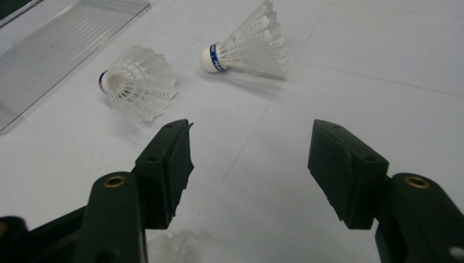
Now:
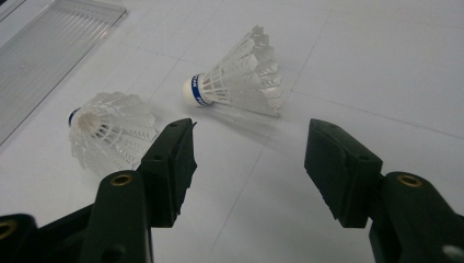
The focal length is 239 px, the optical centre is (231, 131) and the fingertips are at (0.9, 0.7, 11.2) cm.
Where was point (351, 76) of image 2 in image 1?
[348, 50]
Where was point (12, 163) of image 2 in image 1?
[41, 121]
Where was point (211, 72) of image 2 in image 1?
[227, 40]
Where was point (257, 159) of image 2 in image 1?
[265, 110]
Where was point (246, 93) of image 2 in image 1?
[257, 57]
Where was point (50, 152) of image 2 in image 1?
[77, 111]
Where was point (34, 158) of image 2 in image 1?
[62, 116]
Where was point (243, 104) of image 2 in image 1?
[254, 67]
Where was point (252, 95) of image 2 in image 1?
[262, 59]
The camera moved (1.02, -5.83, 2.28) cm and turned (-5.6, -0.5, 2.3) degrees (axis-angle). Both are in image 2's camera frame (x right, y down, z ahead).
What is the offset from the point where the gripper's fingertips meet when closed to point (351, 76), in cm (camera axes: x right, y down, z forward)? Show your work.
Match in image 1: (348, 50)
Lens distortion: small
Without the rotation = (348, 50) rotated by (5.6, 0.5, -2.3) degrees = (351, 18)
Parallax in y = 18 - 76 = -58 px
Pixels from centre = 18 - 131 = -113 px
Depth = (focal length · move down - pixels from centre · move ahead) / parallax = (239 · (-5.83) - (-113) · 2.28) / (-58) = (-1393.37 - (-257.64)) / (-58) = -1135.73 / (-58) = 19.6 cm
Right of the camera = (x - centre x) · depth / focal length = (351 - 231) · 19.6 / 239 = 9.8 cm
Down from the camera = (y - centre y) · depth / focal length = (76 - 131) · 19.6 / 239 = -4.5 cm
From the fingertips = (right, down, depth) - fingertips = (9.8, -4.5, 19.6) - (0.9, 0.7, 11.2) = (8.9, -5.2, 8.4) cm
Between the fingers? no
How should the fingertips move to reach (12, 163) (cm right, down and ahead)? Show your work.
Match in image 1: (41, 121)
Lens distortion: small
Without the rotation = (41, 121) rotated by (5.6, 0.5, -2.3) degrees = (42, 105)
Parallax in y = 105 - 163 = -58 px
Pixels from centre = 105 - 131 = -26 px
Depth = (focal length · move down - pixels from centre · move ahead) / parallax = (239 · (-5.83) - (-26) · 2.28) / (-58) = (-1393.37 - (-59.28)) / (-58) = -1334.09 / (-58) = 23.0 cm
Right of the camera ≈ -21.3 cm
Down from the camera ≈ 3.2 cm
From the fingertips = (right, down, depth) - fingertips = (-21.3, 3.2, 23.0) - (0.9, 0.7, 11.2) = (-22.2, 2.5, 11.8) cm
Between the fingers? no
